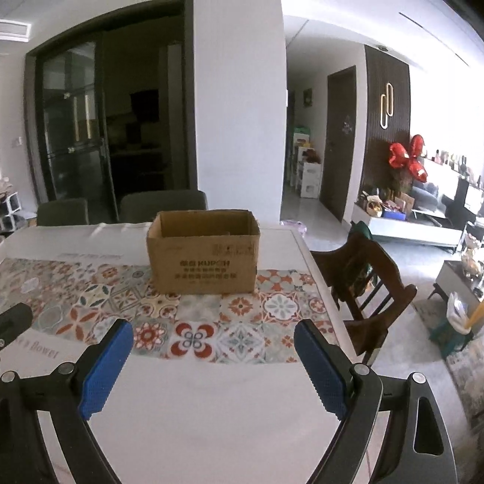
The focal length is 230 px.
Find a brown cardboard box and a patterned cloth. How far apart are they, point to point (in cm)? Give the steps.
Brown cardboard box: pixel (198, 251), depth ≈ 46.0 cm
Patterned cloth: pixel (75, 301), depth ≈ 49.7 cm
Offset in the image plane ≈ 34.5 cm
Depth offset = 49.7 − 46.0 = 3.7 cm
Straight-line distance = √(offset in the image plane² + depth offset²) = √(34.5² + 3.7²) = 34.7 cm
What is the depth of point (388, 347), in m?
1.070
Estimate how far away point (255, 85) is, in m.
1.151
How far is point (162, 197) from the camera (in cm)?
89.0
